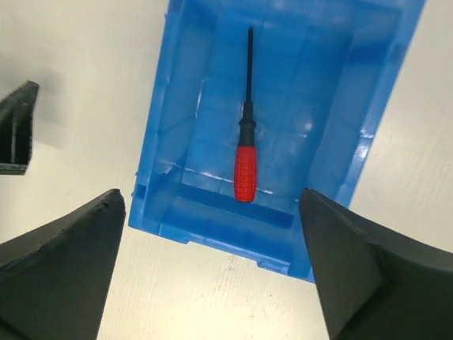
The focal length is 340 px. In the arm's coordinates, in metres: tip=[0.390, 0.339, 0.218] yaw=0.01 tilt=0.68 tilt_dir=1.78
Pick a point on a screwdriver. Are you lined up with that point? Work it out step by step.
Screwdriver: pixel (246, 152)
Where the gripper would land, going straight down: (246, 129)
Offset right in the picture ≈ 0.000 m
Offset up in the picture ≈ -0.021 m
Picture right, in the arm's axes = (cos(yaw), sin(yaw)) = (cos(0.01), sin(0.01)) = (1.000, 0.010)
Picture up, in the arm's axes = (-sin(yaw), cos(yaw)) = (-0.010, 1.000)
Move = offset right × picture right + offset up × picture up = 0.000 × (1.000, 0.010) + (-0.021) × (-0.010, 1.000) = (0.000, -0.021) m
New position = tip + move = (0.390, 0.339) + (0.000, -0.021) = (0.390, 0.318) m
Length of the move = √(0.000² + (-0.021)²) = 0.021 m
Lined up (within 0.02 m)? 0.021 ≥ 0.02, so no
